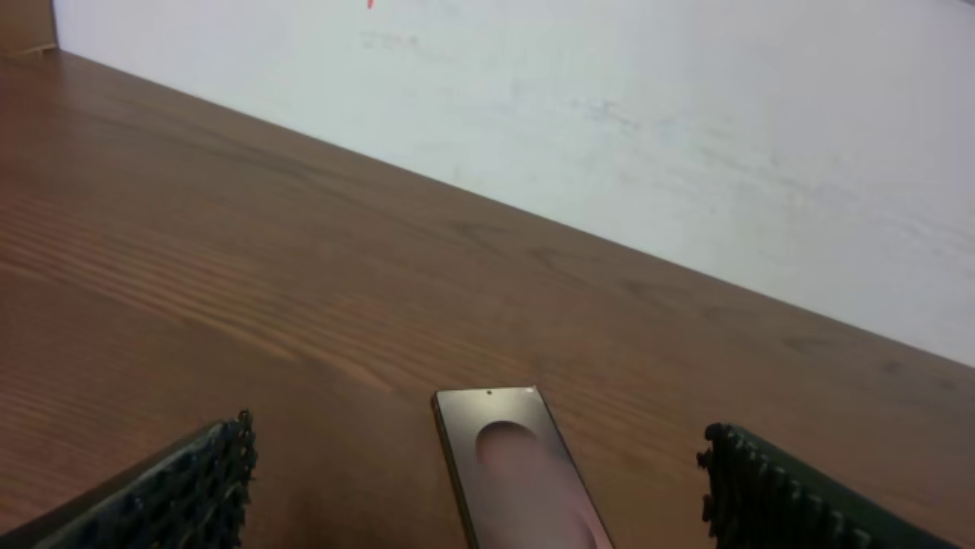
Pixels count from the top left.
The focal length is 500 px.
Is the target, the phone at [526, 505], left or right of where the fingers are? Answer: right
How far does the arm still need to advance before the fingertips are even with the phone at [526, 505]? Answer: around 11.4 cm
